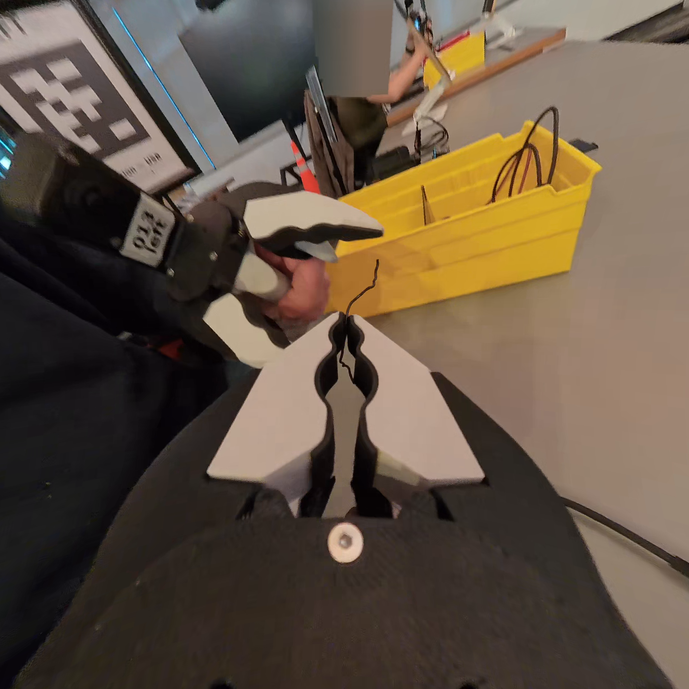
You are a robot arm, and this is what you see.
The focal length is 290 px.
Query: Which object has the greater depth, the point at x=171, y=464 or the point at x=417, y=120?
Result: the point at x=417, y=120
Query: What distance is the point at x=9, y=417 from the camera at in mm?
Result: 218 mm
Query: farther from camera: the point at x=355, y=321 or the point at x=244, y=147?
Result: the point at x=244, y=147
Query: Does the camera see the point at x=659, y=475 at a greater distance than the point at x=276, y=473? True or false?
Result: true
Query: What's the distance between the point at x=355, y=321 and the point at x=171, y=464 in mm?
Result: 81 mm
